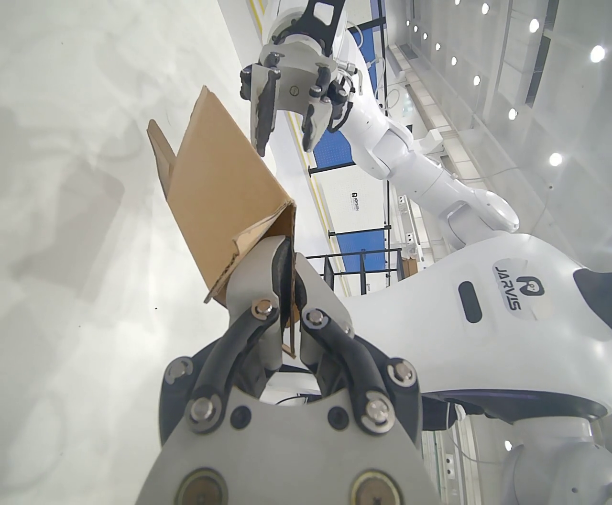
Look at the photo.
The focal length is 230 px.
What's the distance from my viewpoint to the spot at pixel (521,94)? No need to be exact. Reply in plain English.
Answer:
Around 3.23 m.
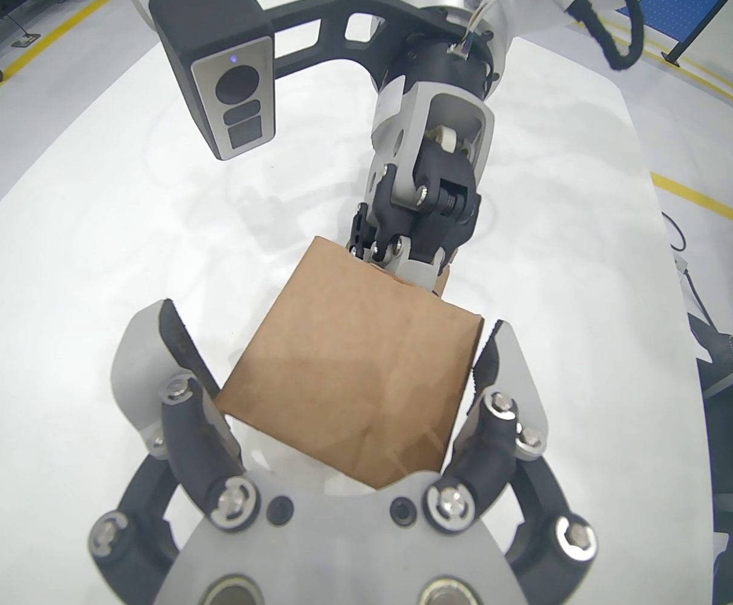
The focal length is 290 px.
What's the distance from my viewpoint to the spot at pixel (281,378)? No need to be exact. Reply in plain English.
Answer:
Around 0.10 m.
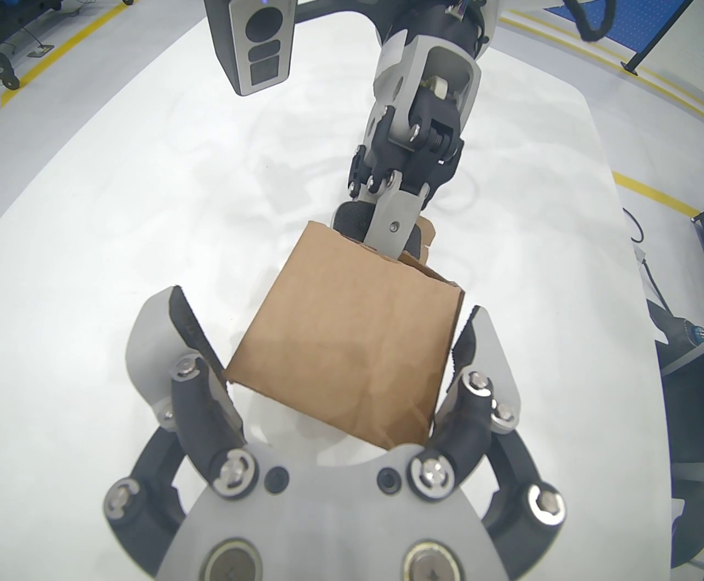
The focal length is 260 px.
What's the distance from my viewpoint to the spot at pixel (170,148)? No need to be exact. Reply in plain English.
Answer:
Around 0.23 m.
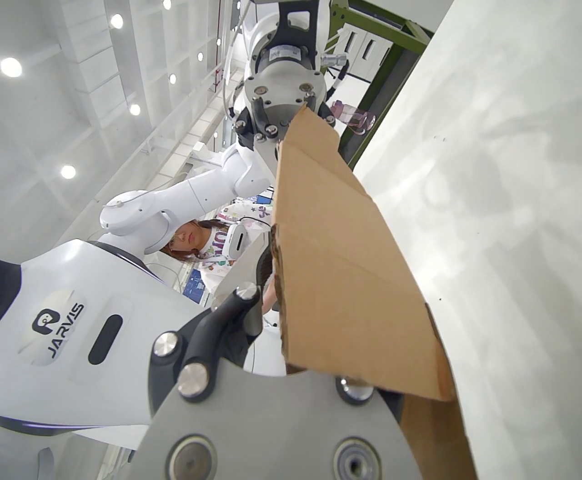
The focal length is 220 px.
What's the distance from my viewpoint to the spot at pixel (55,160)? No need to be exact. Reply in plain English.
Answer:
Around 3.44 m.
